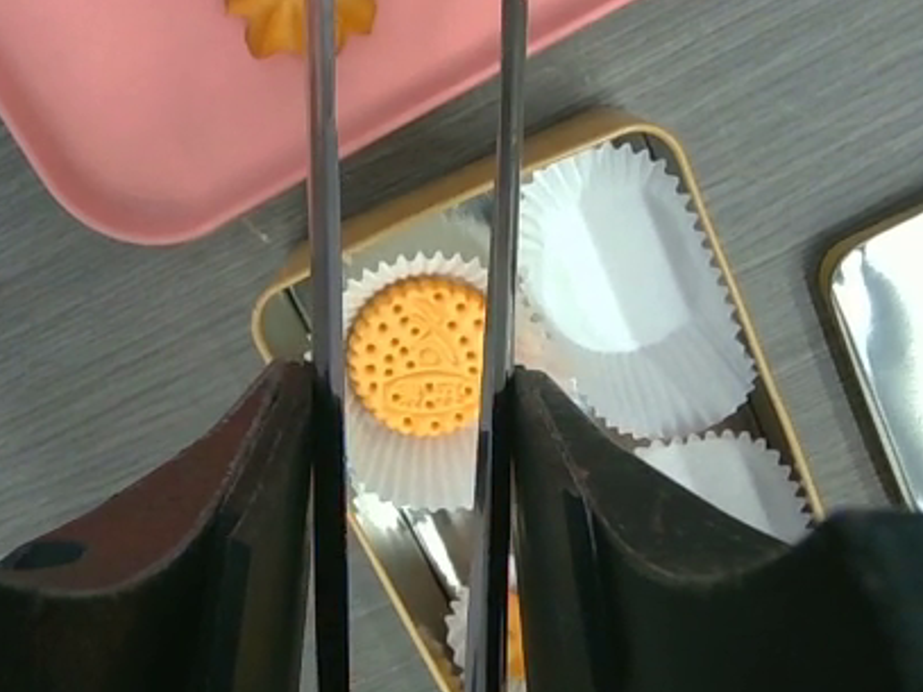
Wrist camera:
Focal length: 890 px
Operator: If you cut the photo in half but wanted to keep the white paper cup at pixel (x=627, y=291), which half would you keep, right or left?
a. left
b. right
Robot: b
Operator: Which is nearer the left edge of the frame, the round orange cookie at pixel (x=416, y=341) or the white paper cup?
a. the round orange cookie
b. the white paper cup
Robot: a
